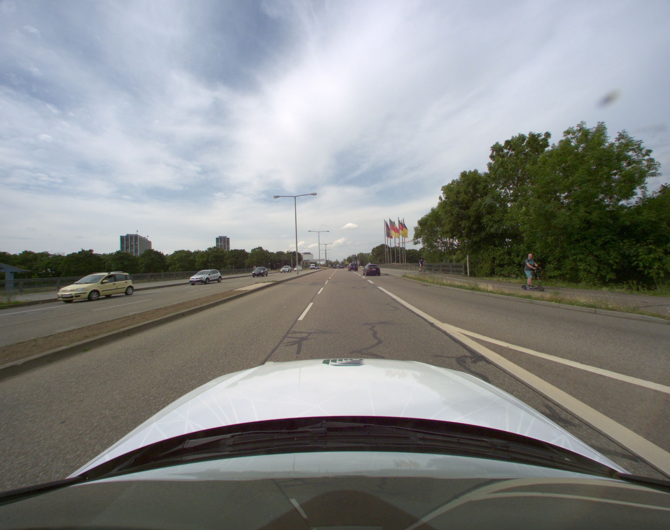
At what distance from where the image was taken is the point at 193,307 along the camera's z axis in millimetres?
8496

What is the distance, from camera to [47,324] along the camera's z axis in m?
7.37

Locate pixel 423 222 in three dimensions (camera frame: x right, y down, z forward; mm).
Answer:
(8175, -3966, 24630)

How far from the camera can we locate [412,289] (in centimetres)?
1393

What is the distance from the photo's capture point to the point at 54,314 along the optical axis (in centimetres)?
929

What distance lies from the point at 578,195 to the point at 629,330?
10.4 m

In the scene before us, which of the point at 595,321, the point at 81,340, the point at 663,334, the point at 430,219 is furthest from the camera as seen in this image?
the point at 430,219

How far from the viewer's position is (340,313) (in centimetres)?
775

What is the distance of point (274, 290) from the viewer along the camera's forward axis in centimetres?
1438

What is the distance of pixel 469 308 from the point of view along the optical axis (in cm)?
832

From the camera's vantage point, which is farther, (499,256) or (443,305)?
(499,256)

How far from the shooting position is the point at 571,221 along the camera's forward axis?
37.9ft

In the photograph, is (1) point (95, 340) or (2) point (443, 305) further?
(2) point (443, 305)

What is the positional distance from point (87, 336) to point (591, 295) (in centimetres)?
1655

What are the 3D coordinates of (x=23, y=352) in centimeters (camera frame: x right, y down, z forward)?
(-524, 146, 415)

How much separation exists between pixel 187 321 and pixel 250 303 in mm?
3039

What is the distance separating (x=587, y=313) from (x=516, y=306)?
182cm

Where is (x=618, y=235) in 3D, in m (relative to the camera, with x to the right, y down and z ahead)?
(13.65, -1.36, 12.26)

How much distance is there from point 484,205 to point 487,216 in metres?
1.04

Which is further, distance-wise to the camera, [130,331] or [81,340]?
[130,331]

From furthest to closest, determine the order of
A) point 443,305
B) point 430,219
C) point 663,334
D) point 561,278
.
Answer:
point 430,219
point 561,278
point 443,305
point 663,334

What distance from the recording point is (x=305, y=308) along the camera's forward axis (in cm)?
856

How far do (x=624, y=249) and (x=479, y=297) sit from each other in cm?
718
